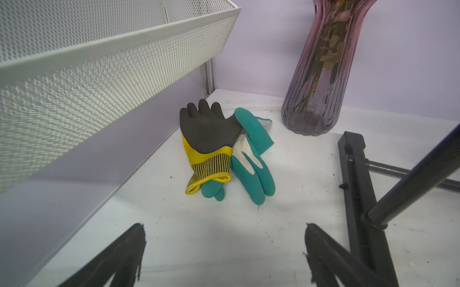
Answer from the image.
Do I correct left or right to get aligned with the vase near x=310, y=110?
right
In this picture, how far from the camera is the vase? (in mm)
281
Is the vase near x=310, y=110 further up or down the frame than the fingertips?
up
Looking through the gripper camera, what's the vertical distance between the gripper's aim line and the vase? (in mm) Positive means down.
-7
